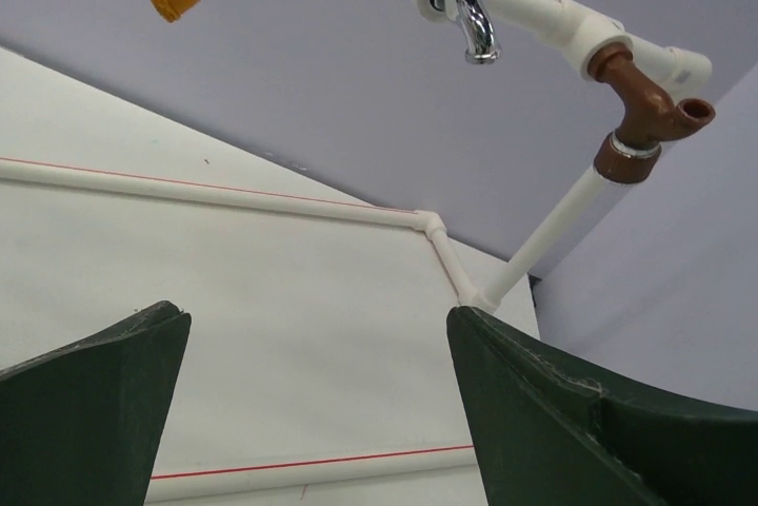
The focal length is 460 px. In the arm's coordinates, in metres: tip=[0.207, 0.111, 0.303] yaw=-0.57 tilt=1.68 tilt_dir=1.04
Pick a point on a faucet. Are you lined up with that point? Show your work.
Faucet: pixel (480, 47)
Where the gripper would land if lowered straight down: below the picture
Offset right in the picture ≈ 0.083 m
Offset up in the picture ≈ 0.179 m
Picture right, in the arm's axes = (cos(yaw), sin(yaw)) = (cos(-0.57), sin(-0.57)) = (0.842, -0.540)
Picture up, in the arm's axes = (-sin(yaw), cos(yaw)) = (0.540, 0.842)
Move = offset right × picture right + offset up × picture up = 0.083 × (0.842, -0.540) + 0.179 × (0.540, 0.842) = (0.167, 0.106) m
New position = tip + move = (0.207, 0.111) + (0.167, 0.106) = (0.374, 0.217) m
Distance to move = √(0.167² + 0.106²) = 0.198 m
Lined up (within 0.02 m)? 0.198 ≥ 0.02, so no
